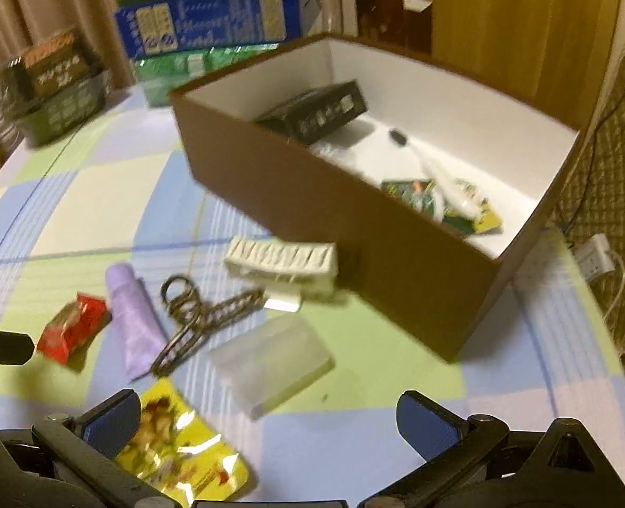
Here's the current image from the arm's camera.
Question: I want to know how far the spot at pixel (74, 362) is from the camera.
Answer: Roughly 28.5 cm.

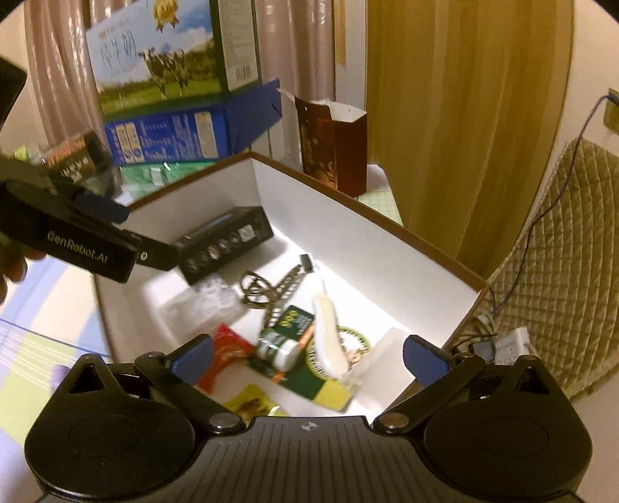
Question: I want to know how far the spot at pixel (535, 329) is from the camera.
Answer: Roughly 51.7 cm.

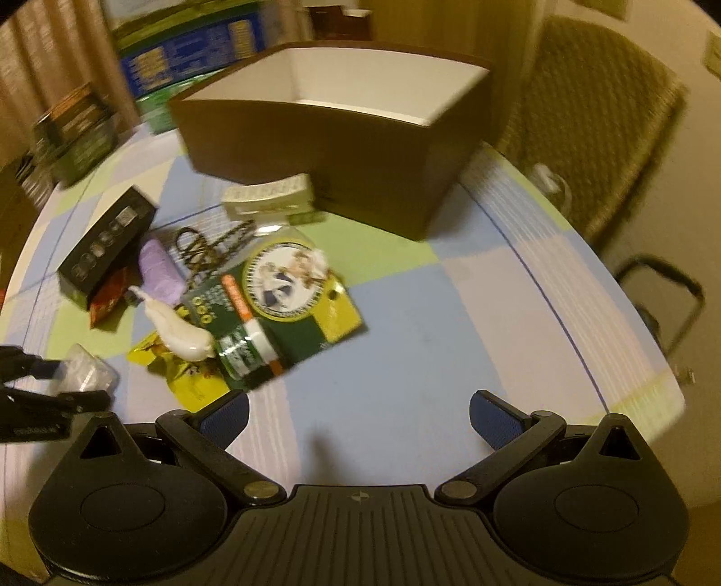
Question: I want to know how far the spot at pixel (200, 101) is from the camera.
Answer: Roughly 28.4 cm.

